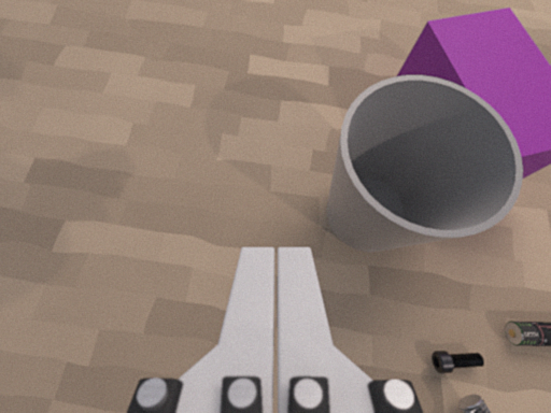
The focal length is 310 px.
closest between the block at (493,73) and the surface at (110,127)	The block at (493,73).
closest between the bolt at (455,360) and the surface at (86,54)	The bolt at (455,360).
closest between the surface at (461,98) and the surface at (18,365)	The surface at (461,98).
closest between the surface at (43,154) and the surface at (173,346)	The surface at (173,346).
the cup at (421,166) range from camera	19.7 cm.
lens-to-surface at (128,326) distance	19.2 cm.
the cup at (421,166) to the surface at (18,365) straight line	27.0 cm.
